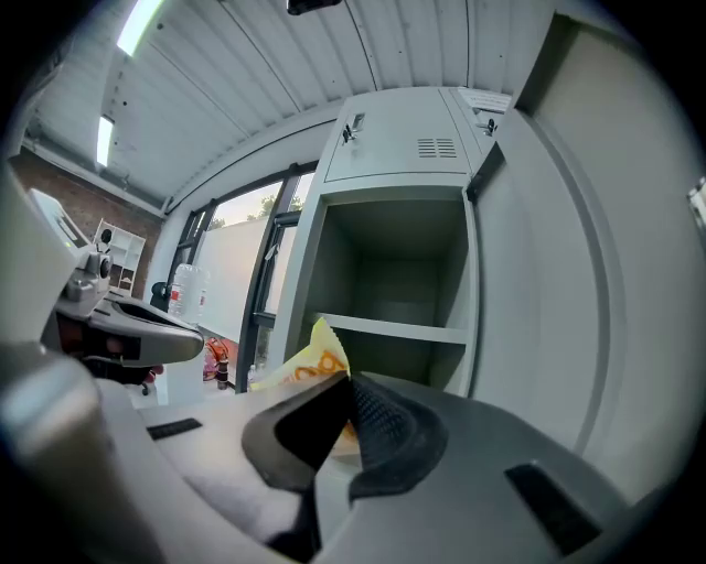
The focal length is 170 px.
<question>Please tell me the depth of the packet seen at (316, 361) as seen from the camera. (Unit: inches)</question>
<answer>Approximately 4.4 inches.</answer>
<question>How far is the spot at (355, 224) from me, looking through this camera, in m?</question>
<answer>Approximately 0.404 meters.</answer>
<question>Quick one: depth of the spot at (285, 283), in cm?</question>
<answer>Approximately 25.4 centimeters.</answer>
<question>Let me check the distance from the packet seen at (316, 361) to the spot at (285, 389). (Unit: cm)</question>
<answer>Approximately 3.6 centimeters.</answer>
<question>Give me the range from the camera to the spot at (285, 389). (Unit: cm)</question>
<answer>Approximately 7.6 centimeters.</answer>
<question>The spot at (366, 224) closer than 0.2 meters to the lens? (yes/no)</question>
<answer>No.</answer>
